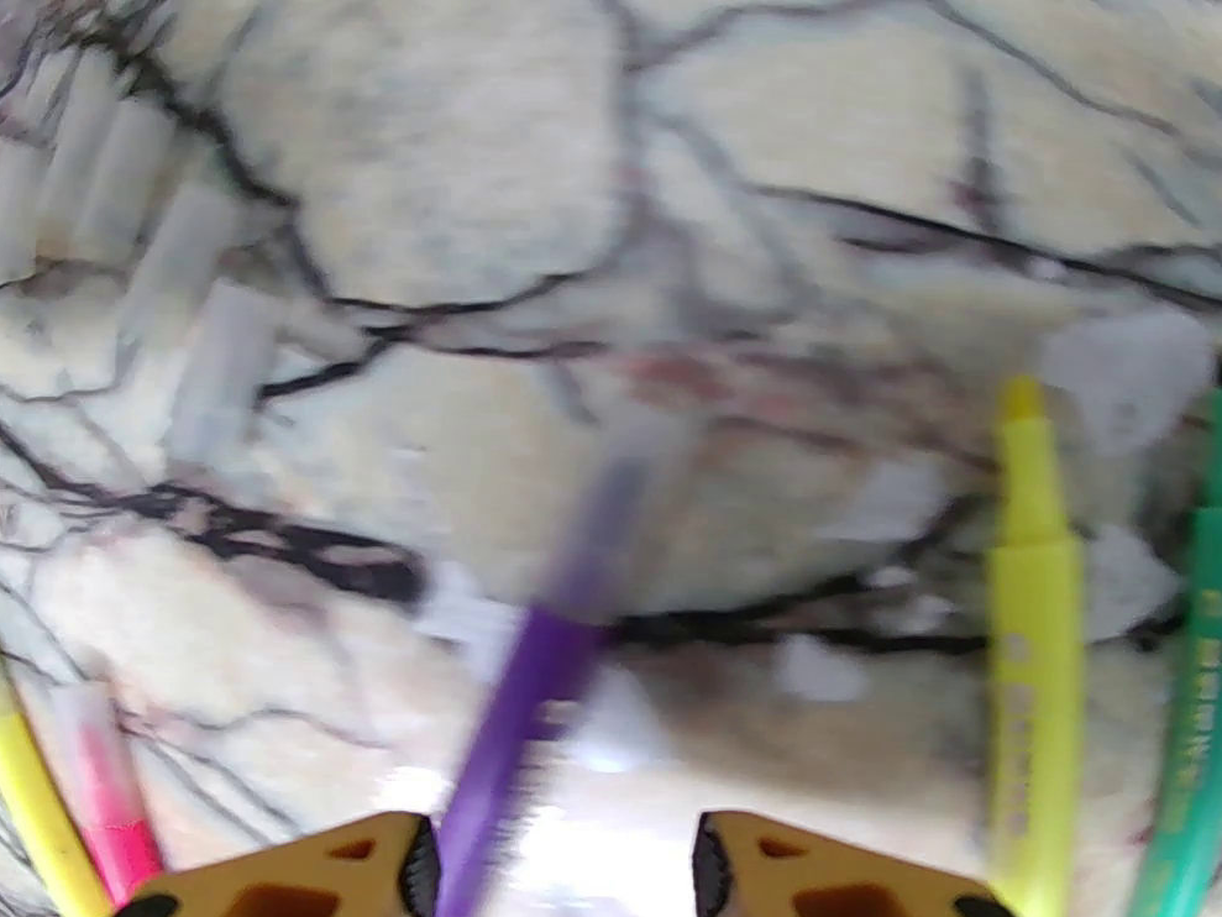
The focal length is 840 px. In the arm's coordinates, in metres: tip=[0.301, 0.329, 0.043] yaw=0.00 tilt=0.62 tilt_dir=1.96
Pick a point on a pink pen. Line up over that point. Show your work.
Pink pen: at (108, 802)
Going straight down, the gripper lands at: (654, 686)
Error right in the image ≈ -0.126 m
Error up in the image ≈ -0.046 m
Image right, in the arm's axes = (cos(yaw), sin(yaw)) = (cos(0.00), sin(0.00)) = (1.000, 0.000)
Image up, in the arm's axes = (-sin(yaw), cos(yaw)) = (0.000, 1.000)
Move = error right × image right + error up × image up = -0.126 × (1.000, 0.000) + (-0.046) × (0.000, 1.000) = (-0.126, -0.046) m
Goal = tip + move = (0.301, 0.329) + (-0.126, -0.046) = (0.175, 0.283) m
Length of the move = √((-0.126)² + (-0.046)²) = 0.134 m
Lined up already (within 0.02 m)? 0.134 ≥ 0.02, so no
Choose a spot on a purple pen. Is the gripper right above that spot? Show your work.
Purple pen: at (546, 671)
Going straight down, the gripper lands at: (654, 686)
Error right in the image ≈ -0.017 m
Error up in the image ≈ 0.004 m
Image right, in the arm's axes = (cos(yaw), sin(yaw)) = (cos(0.00), sin(0.00)) = (1.000, 0.000)
Image up, in the arm's axes = (-sin(yaw), cos(yaw)) = (0.000, 1.000)
Move = error right × image right + error up × image up = -0.017 × (1.000, 0.000) + 0.004 × (0.000, 1.000) = (-0.017, 0.004) m
Goal = tip + move = (0.301, 0.329) + (-0.017, 0.004) = (0.284, 0.333) m
Length of the move = √((-0.017)² + 0.004²) = 0.017 m
Lined up (within 0.02 m)? 0.017 < 0.02, so yes
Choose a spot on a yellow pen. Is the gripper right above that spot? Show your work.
Yellow pen: at (1036, 561)
Going straight down, the gripper lands at: (654, 686)
Error right in the image ≈ 0.062 m
Error up in the image ≈ 0.022 m
Image right, in the arm's axes = (cos(yaw), sin(yaw)) = (cos(0.00), sin(0.00)) = (1.000, 0.000)
Image up, in the arm's axes = (-sin(yaw), cos(yaw)) = (0.000, 1.000)
Move = error right × image right + error up × image up = 0.062 × (1.000, 0.000) + 0.022 × (0.000, 1.000) = (0.062, 0.022) m
Goal = tip + move = (0.301, 0.329) + (0.062, 0.022) = (0.363, 0.351) m
Length of the move = √(0.062² + 0.022²) = 0.066 m
Lined up (within 0.02 m)? 0.066 ≥ 0.02, so no
